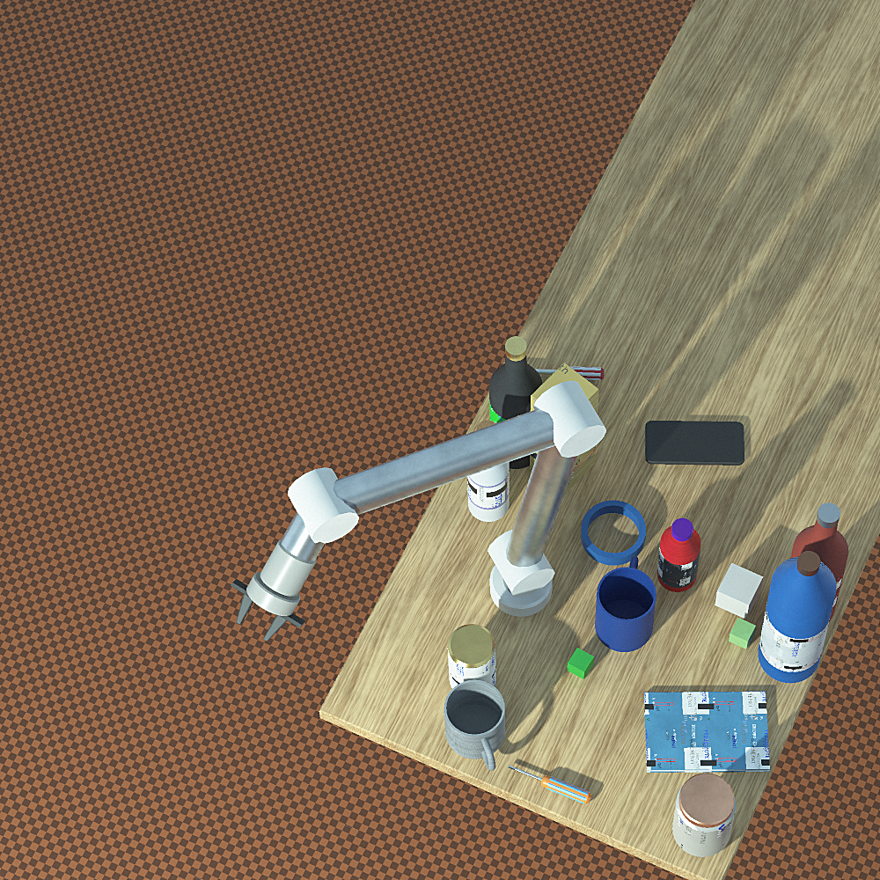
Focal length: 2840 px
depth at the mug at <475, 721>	399 cm
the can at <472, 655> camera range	390 cm
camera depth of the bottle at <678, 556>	398 cm
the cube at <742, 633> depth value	401 cm
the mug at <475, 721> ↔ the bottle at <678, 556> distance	37 cm
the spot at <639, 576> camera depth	399 cm
